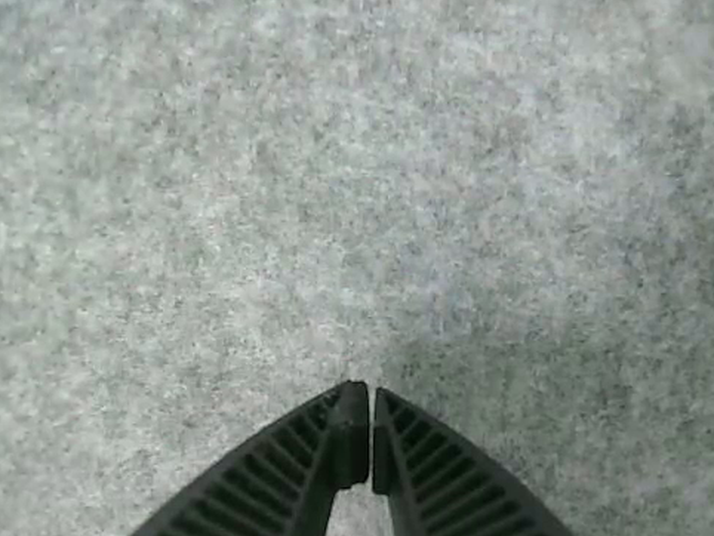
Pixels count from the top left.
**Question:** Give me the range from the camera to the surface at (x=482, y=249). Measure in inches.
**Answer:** 5.4 inches

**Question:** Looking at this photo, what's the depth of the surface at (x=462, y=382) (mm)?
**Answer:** 135 millimetres

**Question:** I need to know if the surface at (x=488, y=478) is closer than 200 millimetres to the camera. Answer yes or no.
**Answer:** Yes

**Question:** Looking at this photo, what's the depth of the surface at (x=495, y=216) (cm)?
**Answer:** 13.8 centimetres

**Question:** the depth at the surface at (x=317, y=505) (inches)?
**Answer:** 4.0 inches

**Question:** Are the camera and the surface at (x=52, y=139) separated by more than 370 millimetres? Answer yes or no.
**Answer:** No

